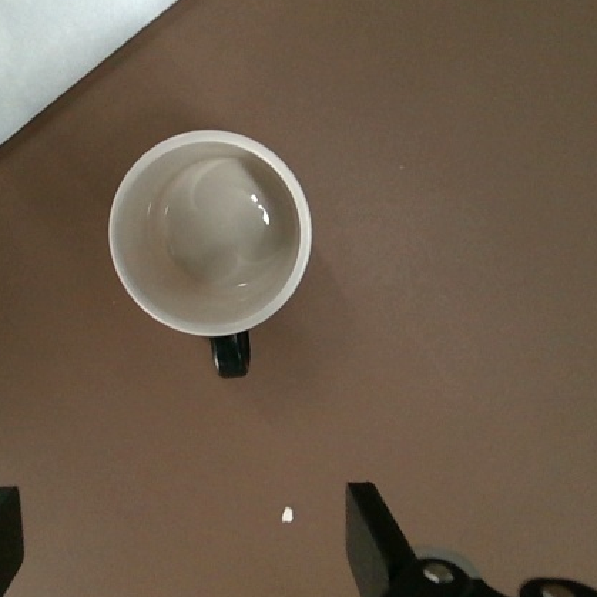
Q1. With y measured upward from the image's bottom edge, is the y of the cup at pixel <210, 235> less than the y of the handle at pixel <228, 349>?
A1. No.

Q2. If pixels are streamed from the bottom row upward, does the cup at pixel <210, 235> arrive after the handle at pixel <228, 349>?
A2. Yes.

